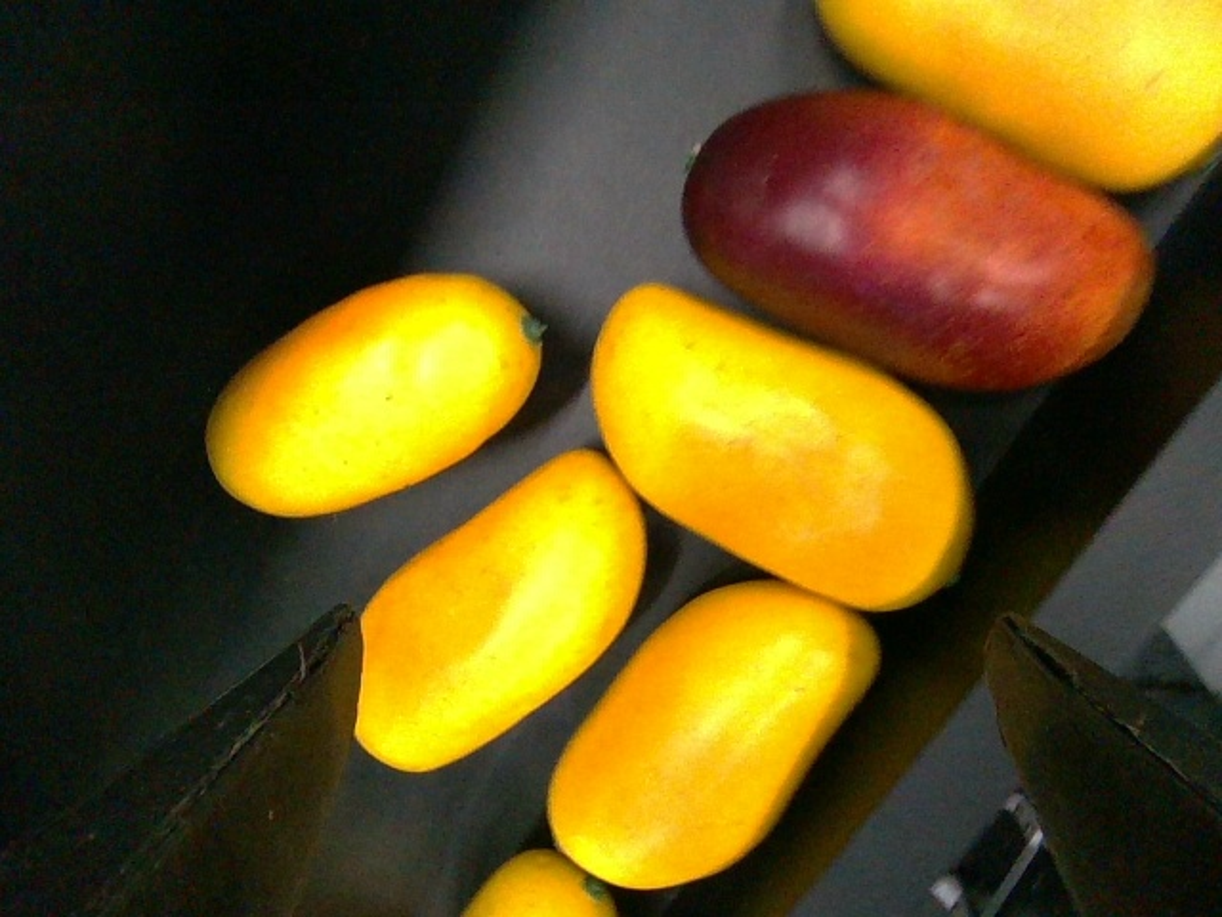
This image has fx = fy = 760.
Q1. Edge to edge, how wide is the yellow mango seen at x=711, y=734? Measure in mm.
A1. approximately 61 mm

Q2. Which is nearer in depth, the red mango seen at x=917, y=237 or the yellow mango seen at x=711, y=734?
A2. the red mango

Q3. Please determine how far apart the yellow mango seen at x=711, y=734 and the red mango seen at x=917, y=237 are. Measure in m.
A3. approximately 0.143 m

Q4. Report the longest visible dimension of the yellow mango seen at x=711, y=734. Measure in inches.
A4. approximately 4.2 in

